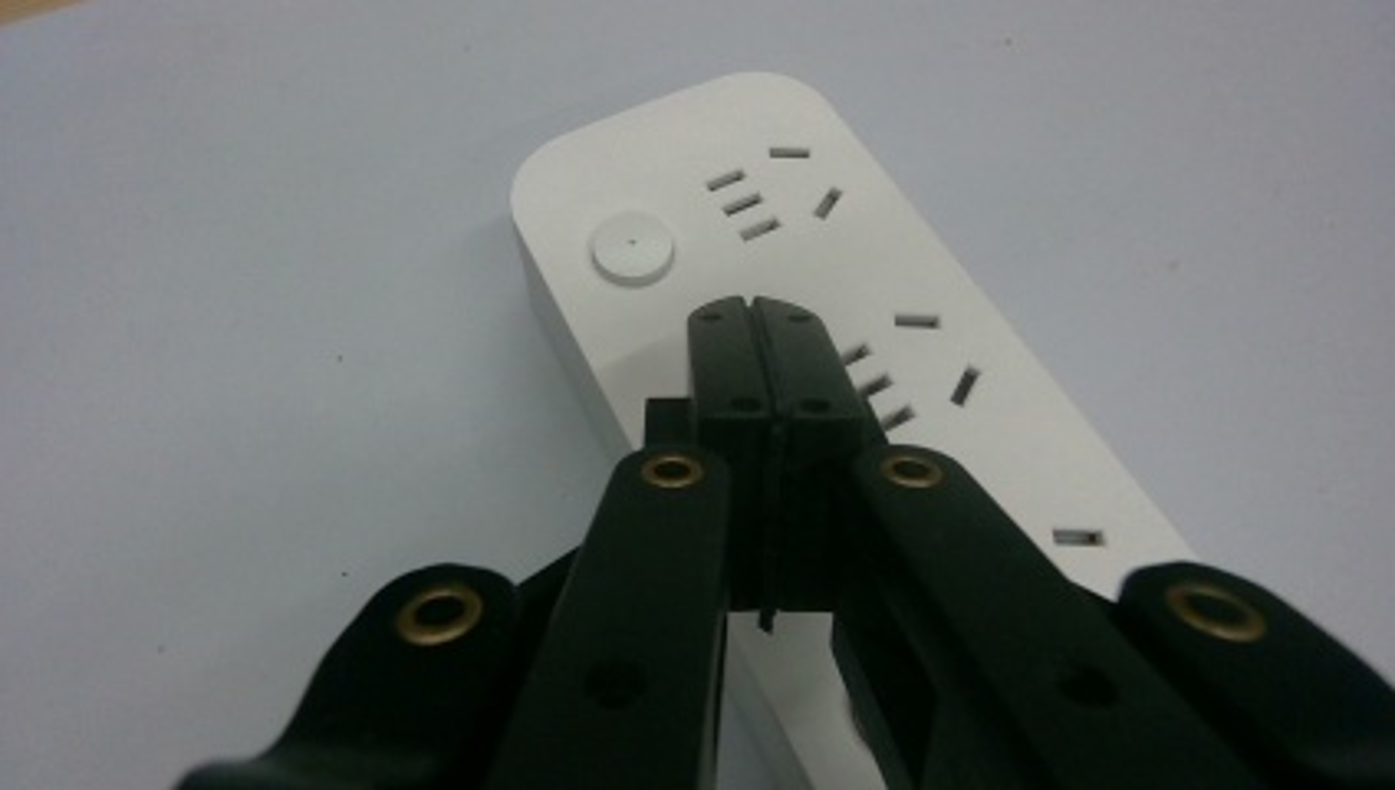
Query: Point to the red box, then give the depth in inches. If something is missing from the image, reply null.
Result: null
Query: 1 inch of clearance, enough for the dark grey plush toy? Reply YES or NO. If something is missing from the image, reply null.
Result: null
